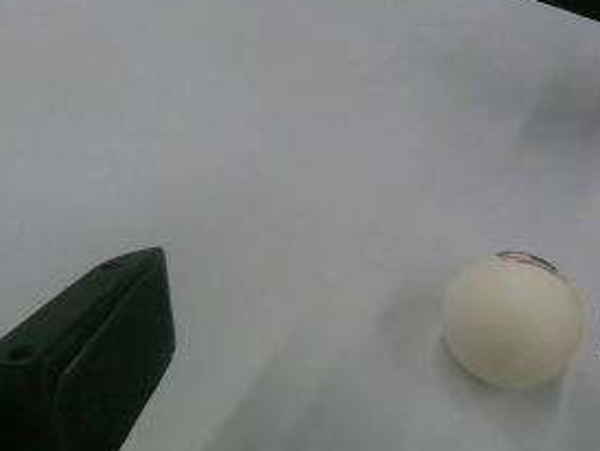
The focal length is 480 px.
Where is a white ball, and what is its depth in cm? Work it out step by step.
Position in the image: (511, 333)
Endpoints: (447, 319), (581, 319)
Apparent size = 581 - 447 = 134 px
Physical size ~ 3.8 cm
Depth = focal length * physical size / apparent size = 480 * 3.8 / 134 = 13.6 cm
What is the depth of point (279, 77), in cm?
26.1
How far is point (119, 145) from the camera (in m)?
0.204
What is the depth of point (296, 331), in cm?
15.4
